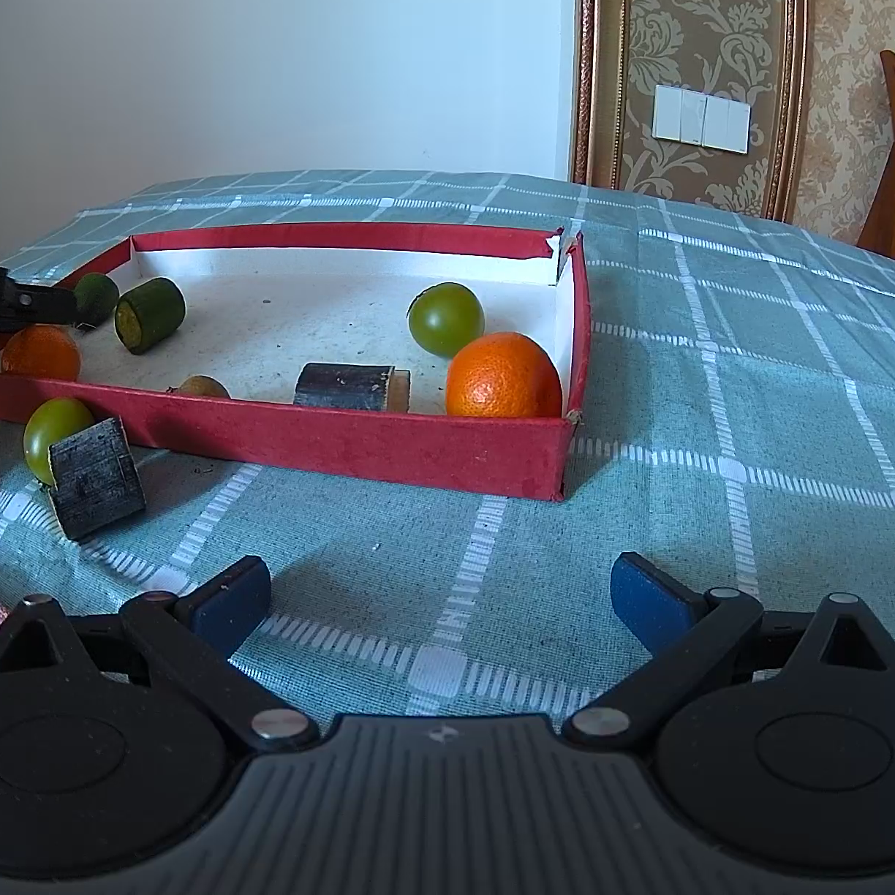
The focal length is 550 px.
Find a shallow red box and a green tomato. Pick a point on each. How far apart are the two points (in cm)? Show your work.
Shallow red box: at (330, 450), depth: about 18.2 cm
Green tomato: at (446, 318), depth: about 23.9 cm
Gap across the image: about 6.9 cm
Depth gap = 23.9 - 18.2 = 5.7 cm
Total distance = sqrt(gap across the image^2 + depth gap^2) = sqrt(6.9^2 + 5.7^2) = 8.9 cm
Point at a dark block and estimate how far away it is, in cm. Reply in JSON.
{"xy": [96, 479], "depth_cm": 15.7}
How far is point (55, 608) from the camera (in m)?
0.073
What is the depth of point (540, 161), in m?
0.837
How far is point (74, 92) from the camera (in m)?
0.712
